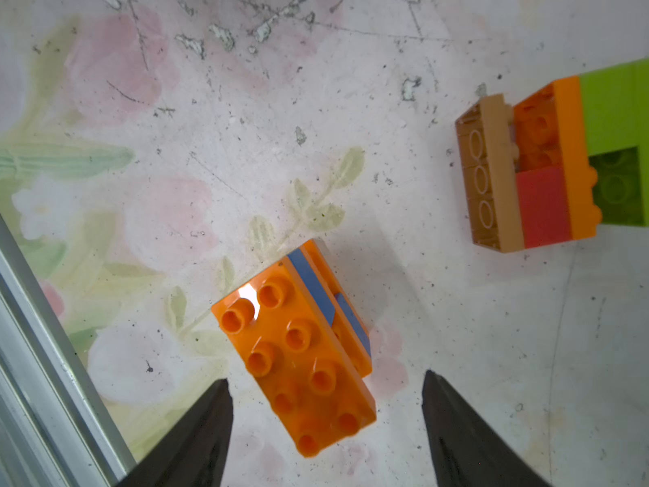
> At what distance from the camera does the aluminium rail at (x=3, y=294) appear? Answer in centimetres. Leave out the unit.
19.0
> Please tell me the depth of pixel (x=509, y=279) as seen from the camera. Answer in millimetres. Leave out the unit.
151
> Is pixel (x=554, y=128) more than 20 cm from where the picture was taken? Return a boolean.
False
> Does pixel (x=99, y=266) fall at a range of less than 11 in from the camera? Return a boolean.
True
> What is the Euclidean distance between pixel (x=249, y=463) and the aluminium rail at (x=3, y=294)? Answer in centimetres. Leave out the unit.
20.1
